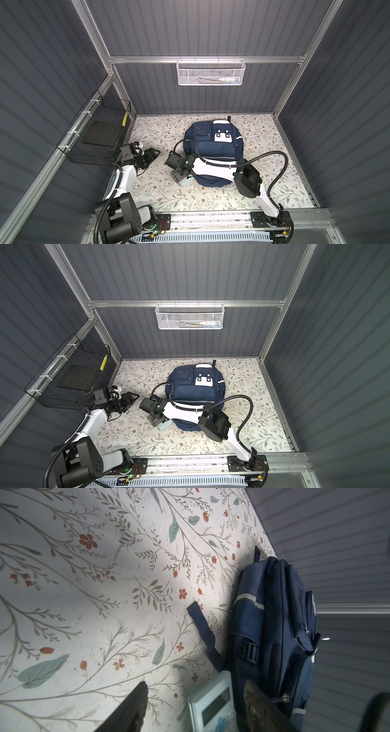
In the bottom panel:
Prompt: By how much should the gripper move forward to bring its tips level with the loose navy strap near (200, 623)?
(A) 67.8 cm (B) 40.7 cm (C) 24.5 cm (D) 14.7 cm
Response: (D)

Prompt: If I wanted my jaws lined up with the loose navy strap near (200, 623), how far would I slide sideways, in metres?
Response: 0.013 m to the right

